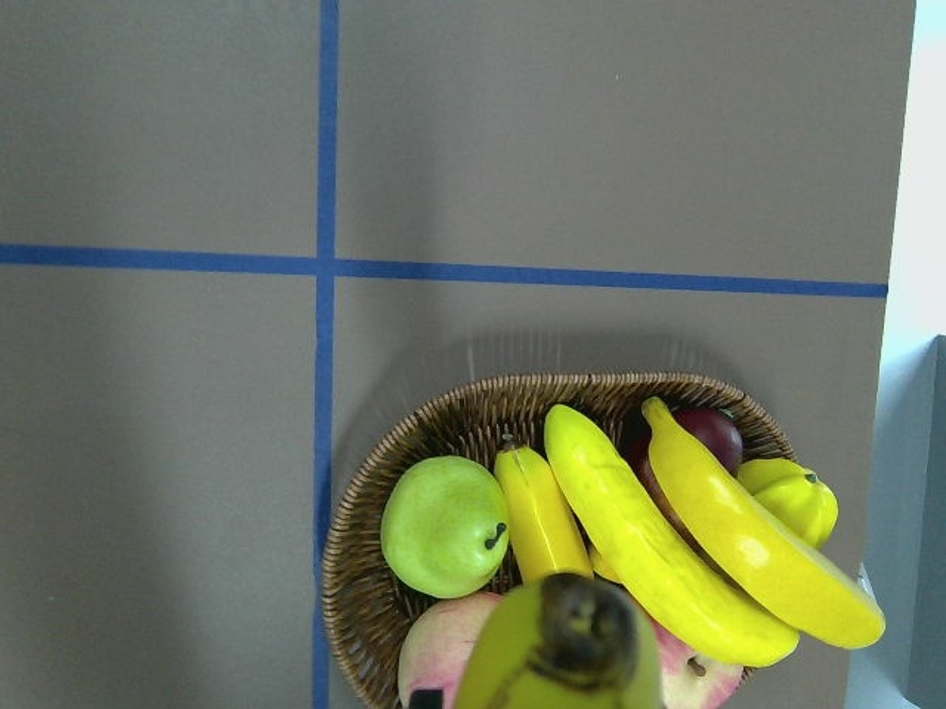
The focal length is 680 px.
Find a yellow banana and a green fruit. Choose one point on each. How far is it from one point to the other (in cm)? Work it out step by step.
Yellow banana: pixel (784, 572), depth ≈ 32.9 cm
Green fruit: pixel (445, 520), depth ≈ 35.4 cm
Gap in the image plane ≈ 16.5 cm
Depth gap = 35.4 - 32.9 = 2.5 cm
Distance = sqrt(gap in the image plane^2 + depth gap^2) = sqrt(16.5^2 + 2.5^2) = 16.7 cm
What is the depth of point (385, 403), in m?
0.407
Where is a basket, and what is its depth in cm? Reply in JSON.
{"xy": [370, 609], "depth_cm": 40.1}
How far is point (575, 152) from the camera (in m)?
0.422
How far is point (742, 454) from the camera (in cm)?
41.0
